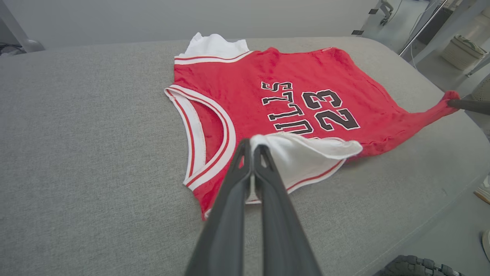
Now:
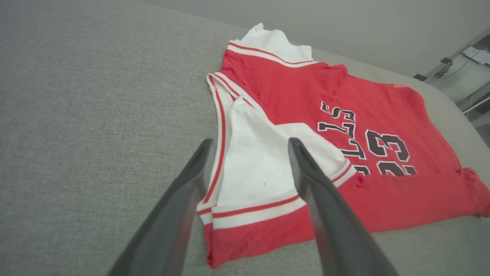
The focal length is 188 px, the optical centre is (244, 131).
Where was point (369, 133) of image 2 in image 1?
[305, 94]
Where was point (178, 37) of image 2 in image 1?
[132, 66]
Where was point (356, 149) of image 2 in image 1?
[295, 109]
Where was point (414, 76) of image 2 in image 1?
[351, 33]
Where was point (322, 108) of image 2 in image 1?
[262, 87]
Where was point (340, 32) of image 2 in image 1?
[273, 16]
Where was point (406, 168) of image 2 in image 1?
[340, 111]
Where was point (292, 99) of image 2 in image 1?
[237, 87]
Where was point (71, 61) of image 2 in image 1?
[54, 112]
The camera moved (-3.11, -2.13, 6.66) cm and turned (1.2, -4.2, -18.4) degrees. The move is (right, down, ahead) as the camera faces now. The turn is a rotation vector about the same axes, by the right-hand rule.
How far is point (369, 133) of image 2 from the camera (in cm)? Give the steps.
In image 1: (305, 94)
Lens distortion: small
Without the rotation = (305, 94) rotated by (-1.2, 4.2, 18.4) degrees = (328, 121)
Shift in x = 328 − 369 = -41 px
Pixels from centre = 328 − 244 = 84 px
Depth = (focal length × move right − pixels from centre × move ahead) / shift = (188 × (-3.11) − 84 × 6.66) / (-41) = (-584.68 − 559.44) / (-41) = -1144.12 / (-41) = 27.9 cm
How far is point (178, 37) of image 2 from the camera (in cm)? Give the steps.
In image 1: (132, 66)
Lens distortion: small
Without the rotation = (132, 66) rotated by (-1.2, 4.2, 18.4) degrees = (175, 44)
Shift in y = 44 − 37 = 7 px, too small to triangulate
Estimated depth ≈ 26.8 cm
